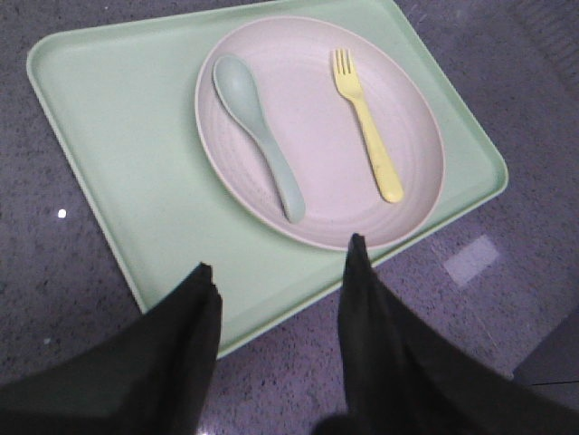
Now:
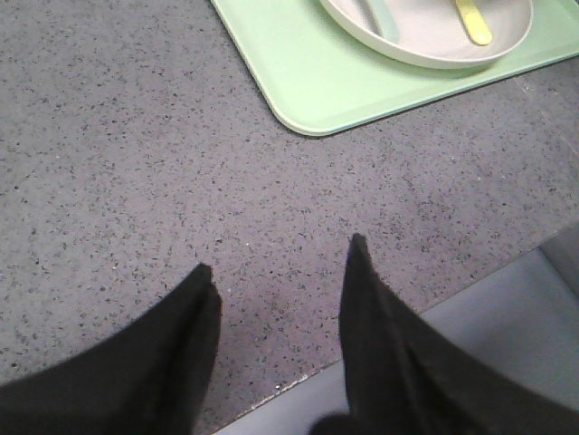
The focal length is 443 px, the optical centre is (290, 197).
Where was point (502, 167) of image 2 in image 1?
hidden
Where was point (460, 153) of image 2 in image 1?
hidden
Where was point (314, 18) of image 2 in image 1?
[211, 178]
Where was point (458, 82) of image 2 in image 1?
hidden
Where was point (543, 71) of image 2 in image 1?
[452, 220]
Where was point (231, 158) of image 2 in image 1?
hidden
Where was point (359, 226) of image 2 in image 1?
out of view
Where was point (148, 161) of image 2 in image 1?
out of view
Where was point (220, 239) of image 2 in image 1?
out of view
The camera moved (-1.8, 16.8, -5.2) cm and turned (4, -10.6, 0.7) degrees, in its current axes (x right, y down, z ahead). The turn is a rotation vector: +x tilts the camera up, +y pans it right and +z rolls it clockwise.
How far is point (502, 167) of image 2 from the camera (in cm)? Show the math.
Same point in image 1: hidden, so can't triangulate
Depth ≈ 36.3 cm
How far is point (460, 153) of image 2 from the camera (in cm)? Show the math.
Same point in image 1: hidden, so can't triangulate
Depth ≈ 36.1 cm
